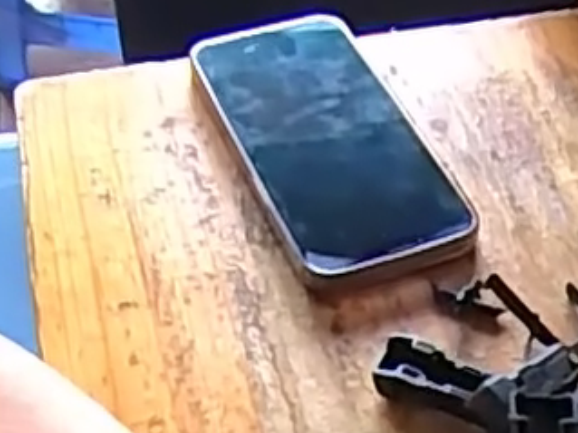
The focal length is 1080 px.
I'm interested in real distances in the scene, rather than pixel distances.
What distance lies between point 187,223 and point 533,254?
0.441 feet

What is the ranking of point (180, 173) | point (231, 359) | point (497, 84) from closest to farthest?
point (231, 359), point (180, 173), point (497, 84)

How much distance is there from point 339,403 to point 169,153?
0.450 ft

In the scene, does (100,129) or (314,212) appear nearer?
(314,212)

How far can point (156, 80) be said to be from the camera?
0.480 metres

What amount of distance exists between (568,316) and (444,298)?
4.8 cm

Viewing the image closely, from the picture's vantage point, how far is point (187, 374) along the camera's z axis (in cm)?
37.5

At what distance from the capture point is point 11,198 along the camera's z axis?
3.655 feet

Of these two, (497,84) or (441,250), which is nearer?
(441,250)

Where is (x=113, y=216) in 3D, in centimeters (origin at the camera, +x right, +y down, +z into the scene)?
(-6.7, 0.0, 42.5)

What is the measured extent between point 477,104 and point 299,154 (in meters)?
0.092

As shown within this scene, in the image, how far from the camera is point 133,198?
43.2cm

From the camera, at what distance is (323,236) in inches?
15.87

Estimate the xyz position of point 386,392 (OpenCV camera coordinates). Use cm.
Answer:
(3.3, 6.0, 36.4)

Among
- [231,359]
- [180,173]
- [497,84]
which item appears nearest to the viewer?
[231,359]

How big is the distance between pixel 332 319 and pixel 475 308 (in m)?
0.052

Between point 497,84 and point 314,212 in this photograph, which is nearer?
point 314,212

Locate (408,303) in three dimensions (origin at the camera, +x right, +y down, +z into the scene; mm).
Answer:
(45, 32, 398)

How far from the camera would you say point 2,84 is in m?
1.552

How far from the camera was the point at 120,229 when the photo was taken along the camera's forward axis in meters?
0.421

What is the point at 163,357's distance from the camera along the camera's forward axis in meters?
0.379

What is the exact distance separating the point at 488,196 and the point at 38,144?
0.598 feet

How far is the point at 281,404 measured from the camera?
0.368 metres
